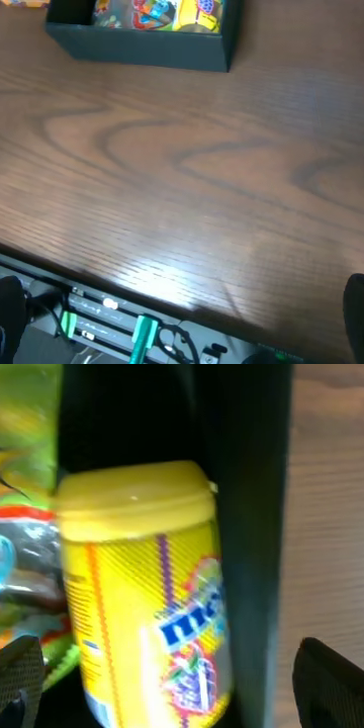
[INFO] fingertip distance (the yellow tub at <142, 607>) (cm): 2
